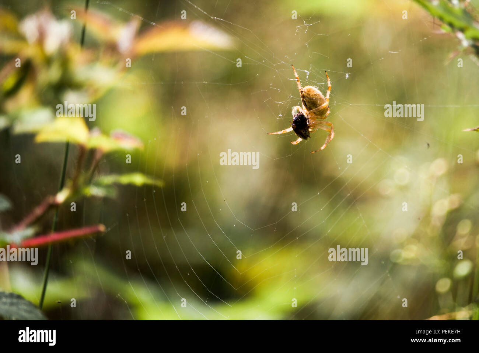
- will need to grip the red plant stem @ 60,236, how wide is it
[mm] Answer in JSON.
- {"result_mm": 3}
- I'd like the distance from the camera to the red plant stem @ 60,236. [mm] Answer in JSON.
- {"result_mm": 133}
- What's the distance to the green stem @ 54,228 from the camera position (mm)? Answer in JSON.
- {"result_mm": 143}
